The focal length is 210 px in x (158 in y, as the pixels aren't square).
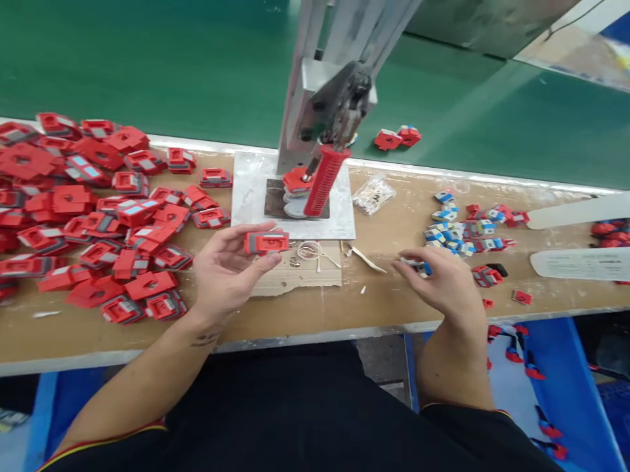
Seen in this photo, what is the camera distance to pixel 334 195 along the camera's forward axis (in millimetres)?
360

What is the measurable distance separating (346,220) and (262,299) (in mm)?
212

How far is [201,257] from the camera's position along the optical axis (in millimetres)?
203

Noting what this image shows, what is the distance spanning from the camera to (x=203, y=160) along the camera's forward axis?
335mm

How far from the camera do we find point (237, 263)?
0.238 metres

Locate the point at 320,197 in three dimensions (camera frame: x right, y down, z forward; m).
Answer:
(0.005, -0.047, 0.191)

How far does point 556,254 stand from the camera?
0.420m

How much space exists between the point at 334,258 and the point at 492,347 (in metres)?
0.714

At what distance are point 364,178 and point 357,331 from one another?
0.358 metres

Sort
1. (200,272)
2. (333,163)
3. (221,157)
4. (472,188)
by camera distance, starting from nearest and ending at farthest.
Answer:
(333,163) → (200,272) → (221,157) → (472,188)

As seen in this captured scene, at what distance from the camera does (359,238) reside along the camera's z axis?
14.80 inches

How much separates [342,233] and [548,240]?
21.26 inches

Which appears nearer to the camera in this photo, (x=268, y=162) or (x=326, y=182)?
(x=326, y=182)

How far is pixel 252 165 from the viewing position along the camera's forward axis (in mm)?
336

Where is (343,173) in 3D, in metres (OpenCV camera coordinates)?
(0.052, -0.149, 0.376)

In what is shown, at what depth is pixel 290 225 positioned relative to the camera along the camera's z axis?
32.4 centimetres

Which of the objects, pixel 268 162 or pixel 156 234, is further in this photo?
pixel 268 162

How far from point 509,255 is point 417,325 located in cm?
30.1

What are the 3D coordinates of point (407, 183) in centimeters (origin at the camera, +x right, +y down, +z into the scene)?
(18.8, -14.2, 42.6)

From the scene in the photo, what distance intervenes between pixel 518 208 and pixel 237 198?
630 millimetres

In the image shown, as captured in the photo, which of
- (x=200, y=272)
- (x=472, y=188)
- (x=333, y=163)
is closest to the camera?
(x=333, y=163)

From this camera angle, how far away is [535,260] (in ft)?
1.513

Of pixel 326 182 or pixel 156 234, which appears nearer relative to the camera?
pixel 326 182
